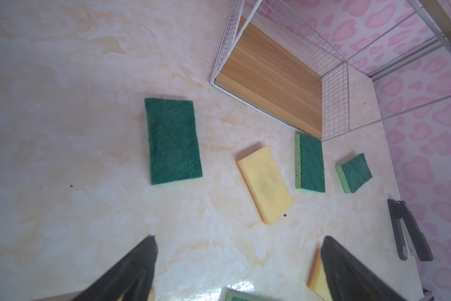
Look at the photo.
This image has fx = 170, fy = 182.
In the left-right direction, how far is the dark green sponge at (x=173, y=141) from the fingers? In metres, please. left 0.089 metres
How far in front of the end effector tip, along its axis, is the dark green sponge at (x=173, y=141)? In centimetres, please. approx. 16.2 centimetres
